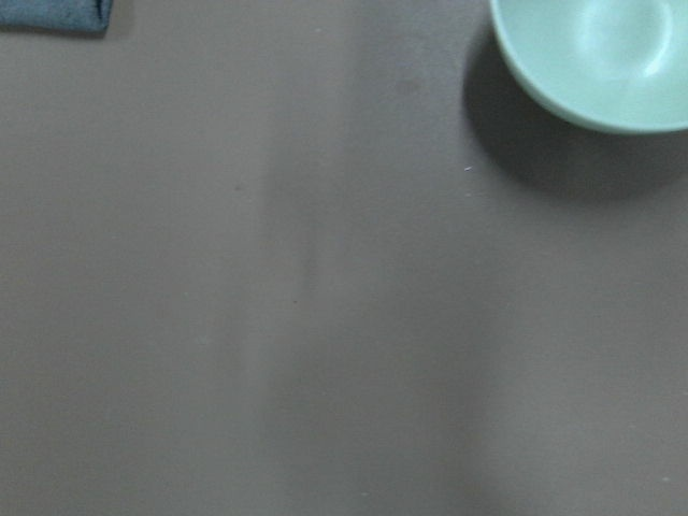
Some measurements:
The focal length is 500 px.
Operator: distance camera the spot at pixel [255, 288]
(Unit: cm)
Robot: About 29.3 cm.
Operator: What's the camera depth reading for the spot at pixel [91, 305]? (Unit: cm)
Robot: Estimated at 31.2 cm.
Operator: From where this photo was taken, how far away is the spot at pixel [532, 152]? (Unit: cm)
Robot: 26.5 cm.
